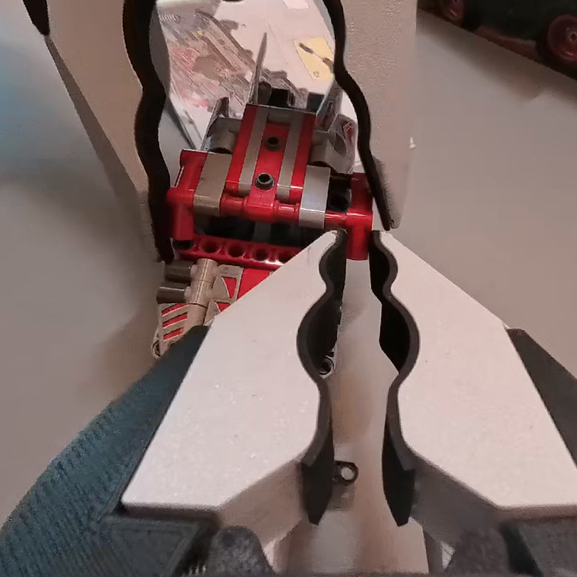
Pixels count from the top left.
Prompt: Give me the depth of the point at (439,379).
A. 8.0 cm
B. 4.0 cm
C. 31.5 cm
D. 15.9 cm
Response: A. 8.0 cm

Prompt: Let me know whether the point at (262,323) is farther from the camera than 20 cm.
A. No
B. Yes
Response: A. No

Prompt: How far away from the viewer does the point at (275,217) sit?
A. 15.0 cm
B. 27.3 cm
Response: A. 15.0 cm

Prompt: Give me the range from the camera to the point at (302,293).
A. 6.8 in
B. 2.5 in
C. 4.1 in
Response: C. 4.1 in

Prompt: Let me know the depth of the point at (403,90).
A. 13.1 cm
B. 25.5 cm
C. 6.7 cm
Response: A. 13.1 cm

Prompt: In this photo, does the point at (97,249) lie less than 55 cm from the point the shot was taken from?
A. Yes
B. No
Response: A. Yes

